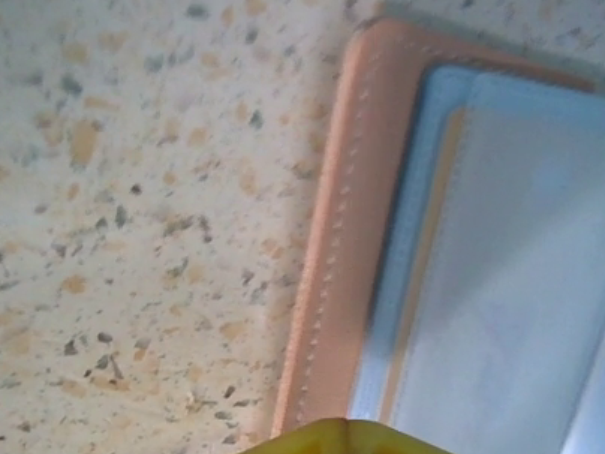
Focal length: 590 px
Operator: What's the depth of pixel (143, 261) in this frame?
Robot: Roughly 8.7 centimetres
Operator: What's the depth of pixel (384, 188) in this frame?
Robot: Roughly 9.6 centimetres
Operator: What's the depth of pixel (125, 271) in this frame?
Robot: Roughly 8.6 centimetres
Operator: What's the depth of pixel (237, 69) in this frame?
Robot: Roughly 8.5 centimetres
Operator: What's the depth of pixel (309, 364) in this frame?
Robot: Roughly 10.1 centimetres
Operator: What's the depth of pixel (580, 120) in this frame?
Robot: Roughly 10.6 centimetres
